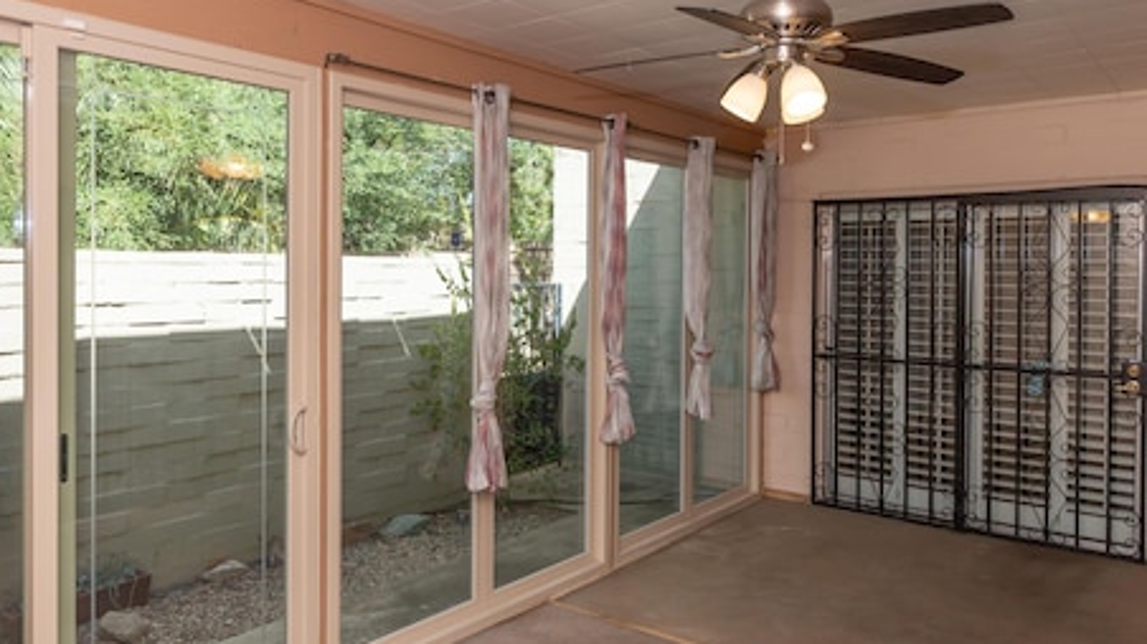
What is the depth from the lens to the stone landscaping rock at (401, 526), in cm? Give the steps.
Edges: (378, 532), (430, 520)
Physical size across the view ≈ 21.8 cm
Size in pixels = √((430 − 378)² + (532 − 520)²) = 53 px
Focal length ≈ 890 px
Depth = focal length × physical size ÷ size in pixels = 890 × 21.8 ÷ 53 = 366.1 cm
